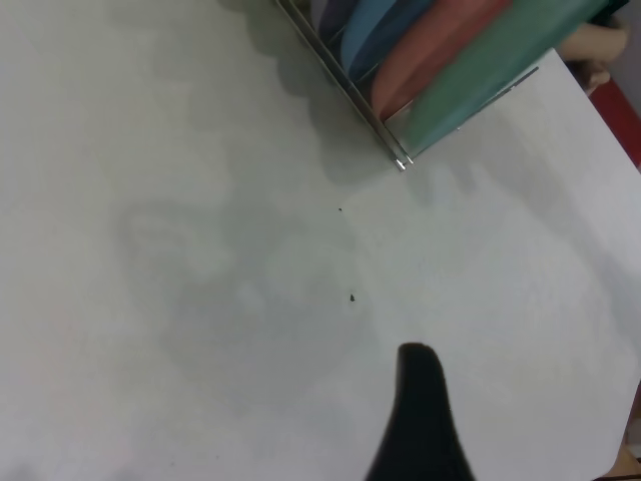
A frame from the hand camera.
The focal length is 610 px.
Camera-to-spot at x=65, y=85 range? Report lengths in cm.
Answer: 33.6 centimeters
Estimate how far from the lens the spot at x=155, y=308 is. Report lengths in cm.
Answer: 32.2 centimeters
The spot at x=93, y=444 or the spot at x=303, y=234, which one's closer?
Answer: the spot at x=93, y=444
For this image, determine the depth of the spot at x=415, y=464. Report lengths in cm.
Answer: 8.5 centimeters
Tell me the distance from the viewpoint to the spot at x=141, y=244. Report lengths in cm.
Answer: 33.0 centimeters
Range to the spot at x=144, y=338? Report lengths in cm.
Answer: 31.3 centimeters
